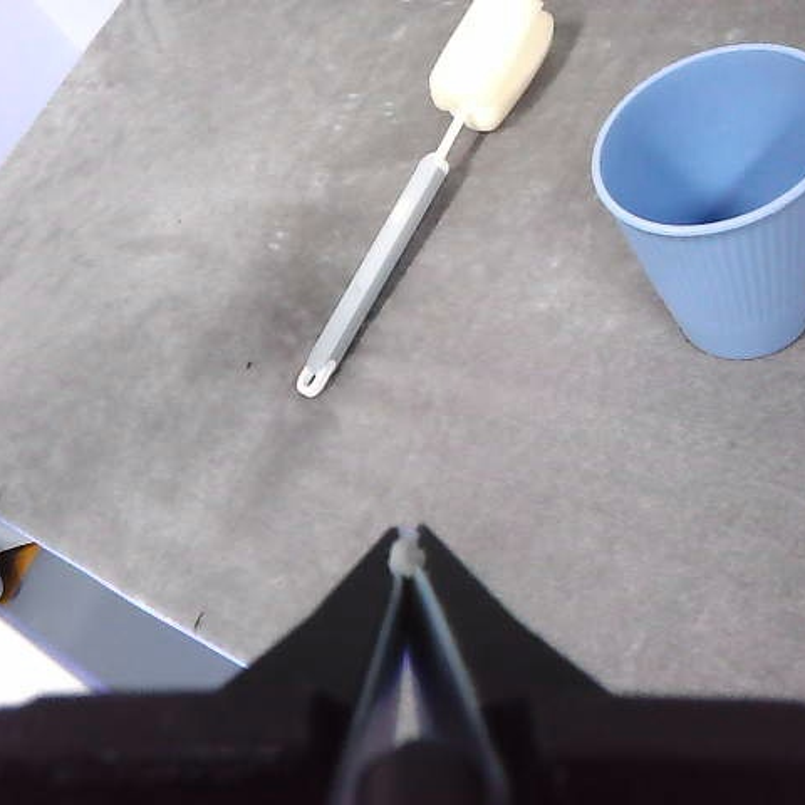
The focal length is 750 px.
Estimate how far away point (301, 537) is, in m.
0.393
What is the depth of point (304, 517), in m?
0.397
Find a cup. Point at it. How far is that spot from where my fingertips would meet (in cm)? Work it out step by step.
Where the fingertips would meet: at (408, 546), depth ≈ 13.4 cm
Cup: at (718, 155), depth ≈ 30.9 cm
Ahead = object depth − fingertip depth = 30.9 − 13.4 = 17.5 cm
Right of the fingertips ≈ 12.6 cm
Down from the fingertips ≈ -12.6 cm
Total distance = √(ahead² + right² + down²) = √(17.5² + 12.6² + (-12.6)²) = 25.0 cm
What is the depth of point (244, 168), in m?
0.574
